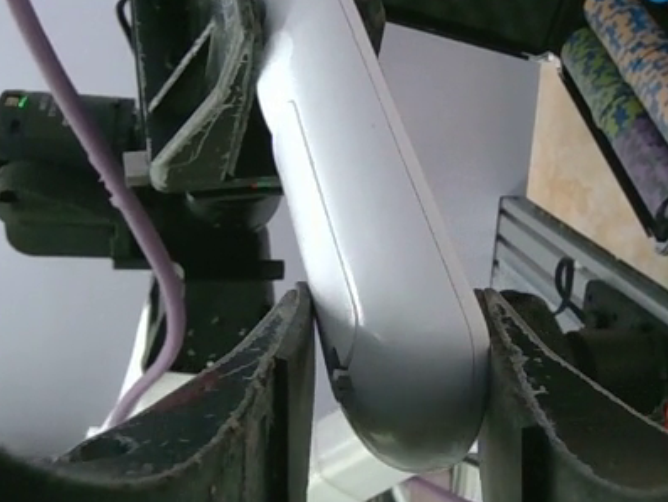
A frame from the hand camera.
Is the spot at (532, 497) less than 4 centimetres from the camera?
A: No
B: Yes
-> A
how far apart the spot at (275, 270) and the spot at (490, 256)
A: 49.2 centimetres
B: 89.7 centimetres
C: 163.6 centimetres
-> A
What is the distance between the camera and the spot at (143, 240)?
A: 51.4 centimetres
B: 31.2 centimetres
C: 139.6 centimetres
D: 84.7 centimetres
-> B
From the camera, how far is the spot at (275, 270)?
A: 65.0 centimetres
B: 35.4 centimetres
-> B
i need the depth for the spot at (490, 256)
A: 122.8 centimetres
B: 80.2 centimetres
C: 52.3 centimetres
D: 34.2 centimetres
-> B
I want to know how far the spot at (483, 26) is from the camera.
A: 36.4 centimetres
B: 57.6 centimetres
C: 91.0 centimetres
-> B
